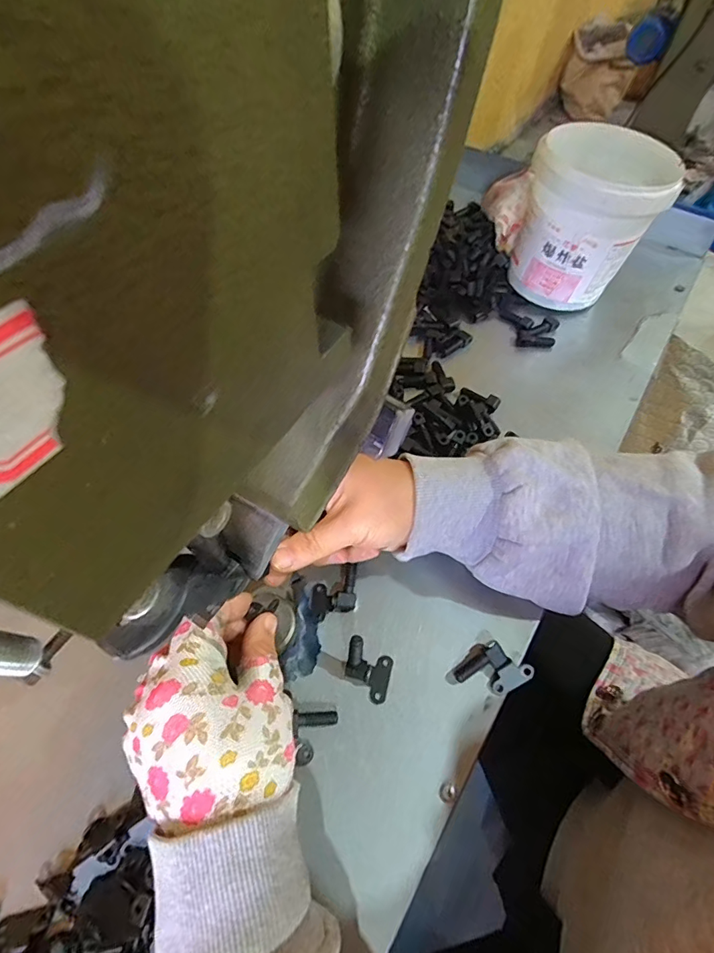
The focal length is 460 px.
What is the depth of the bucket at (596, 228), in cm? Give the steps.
Edge pixels: (631, 129), (542, 307)
Actual size ≈ 19.4 cm
Size in pixels = √((631 - 542)² + (307 - 129)²) = 199 px
Depth = focal length · actual size / size in pixels = 460 · 19.4 / 199 = 44.8 cm
